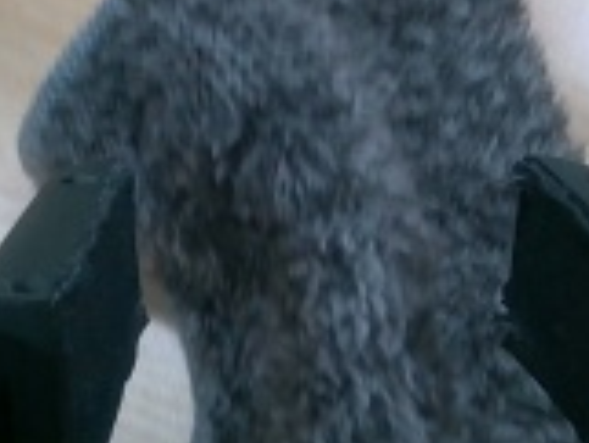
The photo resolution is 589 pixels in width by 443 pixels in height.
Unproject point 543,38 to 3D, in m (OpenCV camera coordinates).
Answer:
(0.061, -0.045, 0.195)

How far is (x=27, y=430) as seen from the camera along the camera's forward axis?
2.76 inches

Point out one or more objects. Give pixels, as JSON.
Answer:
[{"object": "grey fuzzy cloth", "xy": [338, 280]}]

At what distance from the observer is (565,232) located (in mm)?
84

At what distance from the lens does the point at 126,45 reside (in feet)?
0.39

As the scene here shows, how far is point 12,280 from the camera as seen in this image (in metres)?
0.07

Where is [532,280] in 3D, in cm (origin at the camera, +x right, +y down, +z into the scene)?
(2.6, 0.6, 9.0)

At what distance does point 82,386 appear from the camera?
0.242 ft

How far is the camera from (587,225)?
81mm

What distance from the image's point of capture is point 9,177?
0.576 ft

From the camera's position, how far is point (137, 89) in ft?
0.39
